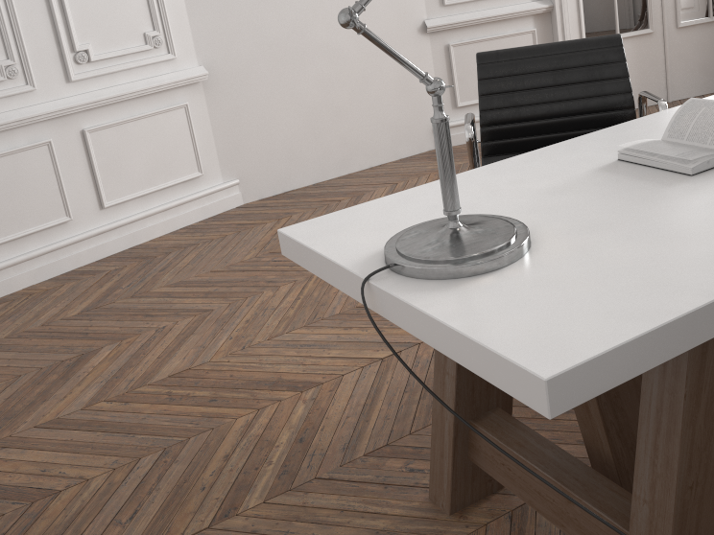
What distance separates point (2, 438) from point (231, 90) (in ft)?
8.02

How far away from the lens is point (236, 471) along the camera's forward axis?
2.39 metres

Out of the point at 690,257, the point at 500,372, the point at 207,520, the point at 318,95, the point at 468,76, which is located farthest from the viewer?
the point at 468,76

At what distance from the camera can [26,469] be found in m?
2.59

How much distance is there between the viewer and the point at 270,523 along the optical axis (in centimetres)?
216

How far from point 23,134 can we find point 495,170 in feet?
9.08

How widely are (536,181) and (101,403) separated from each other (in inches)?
68.0

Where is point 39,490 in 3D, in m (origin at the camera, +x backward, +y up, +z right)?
(-2.48, -0.61, -0.87)

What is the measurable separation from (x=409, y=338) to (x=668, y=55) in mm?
3556

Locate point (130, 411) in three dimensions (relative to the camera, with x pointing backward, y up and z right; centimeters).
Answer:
(-281, -45, -72)

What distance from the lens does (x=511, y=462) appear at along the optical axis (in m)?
1.88

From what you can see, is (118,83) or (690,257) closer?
(690,257)

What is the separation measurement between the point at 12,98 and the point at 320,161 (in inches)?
68.9

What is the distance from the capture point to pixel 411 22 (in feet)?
16.6

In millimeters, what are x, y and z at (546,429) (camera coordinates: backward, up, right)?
(-2311, -433, 511)

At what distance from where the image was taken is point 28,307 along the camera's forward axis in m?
3.87

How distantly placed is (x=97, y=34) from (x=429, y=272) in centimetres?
325

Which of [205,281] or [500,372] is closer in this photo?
[500,372]

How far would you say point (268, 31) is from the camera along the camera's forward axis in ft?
15.3

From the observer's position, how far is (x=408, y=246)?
1.53 metres

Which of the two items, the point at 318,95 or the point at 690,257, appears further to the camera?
the point at 318,95

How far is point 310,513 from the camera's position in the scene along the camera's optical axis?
7.10 feet

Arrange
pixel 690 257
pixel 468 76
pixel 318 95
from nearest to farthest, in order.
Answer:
pixel 690 257 → pixel 318 95 → pixel 468 76
